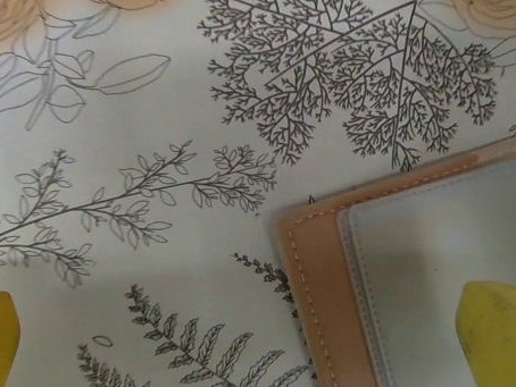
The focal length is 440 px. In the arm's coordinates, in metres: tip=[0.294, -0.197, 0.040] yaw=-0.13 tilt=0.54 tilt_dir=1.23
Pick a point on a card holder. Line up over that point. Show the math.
Card holder: at (379, 257)
Where the gripper would land: (224, 283)
Error right in the image ≈ 0.043 m
Error up in the image ≈ 0.005 m
Image right, in the arm's axes = (cos(yaw), sin(yaw)) = (cos(-0.13), sin(-0.13)) = (0.992, -0.130)
Image up, in the arm's axes = (-sin(yaw), cos(yaw)) = (0.130, 0.992)
Move = error right · image right + error up · image up = 0.043 · (0.992, -0.130) + 0.005 · (0.130, 0.992) = (0.043, -0.001) m
Goal = tip + move = (0.294, -0.197) + (0.043, -0.001) = (0.337, -0.198) m
Distance to move = √(0.043² + (-0.001)²) = 0.043 m
Lined up already (within 0.02 m)? 0.043 ≥ 0.02, so no
